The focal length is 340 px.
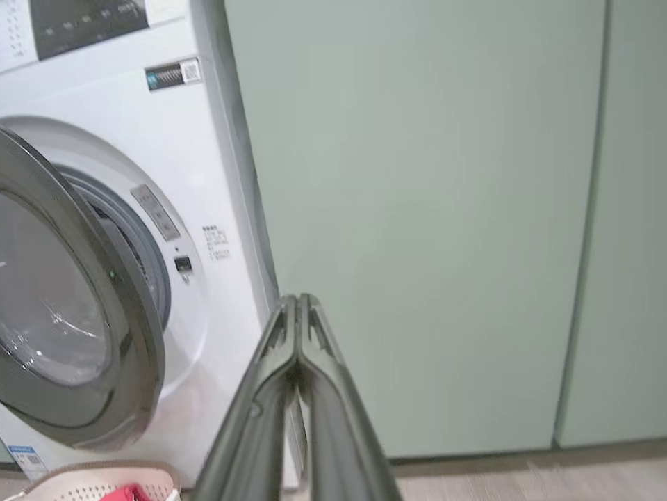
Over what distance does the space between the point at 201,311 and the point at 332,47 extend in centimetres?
40.4

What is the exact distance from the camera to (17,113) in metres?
0.420

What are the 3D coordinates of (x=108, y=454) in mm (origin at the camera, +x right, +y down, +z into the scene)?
(-444, 402, 593)

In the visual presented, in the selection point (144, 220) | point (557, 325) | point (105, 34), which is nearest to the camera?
point (105, 34)

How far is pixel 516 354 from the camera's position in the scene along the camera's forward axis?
0.546 meters

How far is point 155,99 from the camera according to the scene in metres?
0.417

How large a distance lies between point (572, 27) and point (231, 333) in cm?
57.9

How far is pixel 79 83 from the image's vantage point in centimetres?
41.2

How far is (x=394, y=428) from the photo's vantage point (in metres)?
0.589

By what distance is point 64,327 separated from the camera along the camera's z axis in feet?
1.796

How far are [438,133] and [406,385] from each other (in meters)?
0.382

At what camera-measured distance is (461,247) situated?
0.491m

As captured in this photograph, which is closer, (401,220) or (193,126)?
(193,126)

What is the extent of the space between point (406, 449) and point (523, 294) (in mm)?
340

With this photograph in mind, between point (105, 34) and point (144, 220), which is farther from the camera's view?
point (144, 220)

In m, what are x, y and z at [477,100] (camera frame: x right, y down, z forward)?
(0.171, -0.178, 0.438)

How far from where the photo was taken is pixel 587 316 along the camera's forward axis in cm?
52.8
